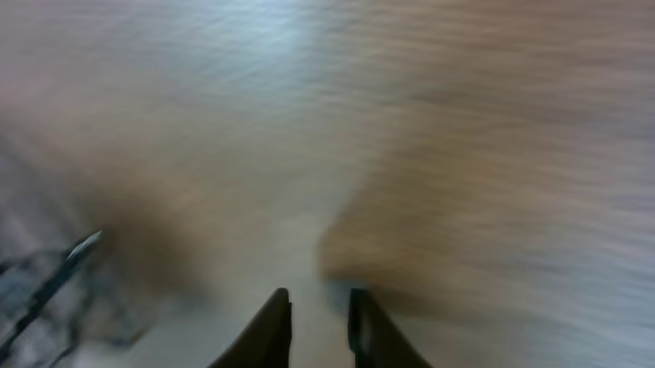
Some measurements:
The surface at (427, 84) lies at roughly 7 cm from the camera.
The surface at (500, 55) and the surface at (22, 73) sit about 17 cm from each other.
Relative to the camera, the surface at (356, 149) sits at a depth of 8 cm.
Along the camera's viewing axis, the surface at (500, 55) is 6 cm out.
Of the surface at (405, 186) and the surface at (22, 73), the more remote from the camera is the surface at (22, 73).
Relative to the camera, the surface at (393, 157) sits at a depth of 8 cm.
